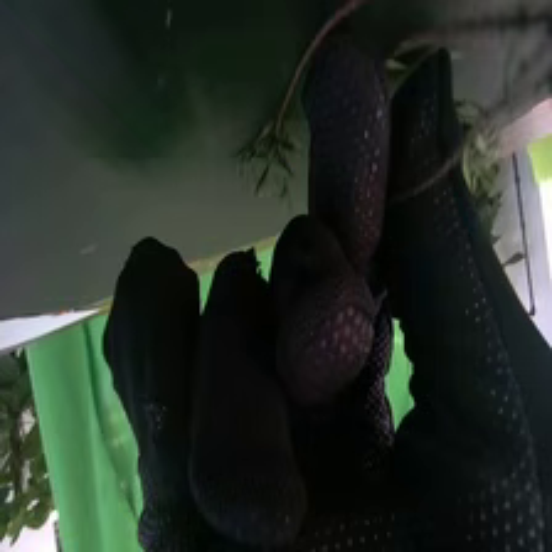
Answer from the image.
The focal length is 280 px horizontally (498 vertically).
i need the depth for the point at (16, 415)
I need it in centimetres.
~235 centimetres
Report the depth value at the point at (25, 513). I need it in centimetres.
~241 centimetres
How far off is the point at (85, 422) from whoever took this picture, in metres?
~1.19 metres
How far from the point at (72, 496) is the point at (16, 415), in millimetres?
~1810 millimetres
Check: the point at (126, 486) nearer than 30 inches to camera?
no
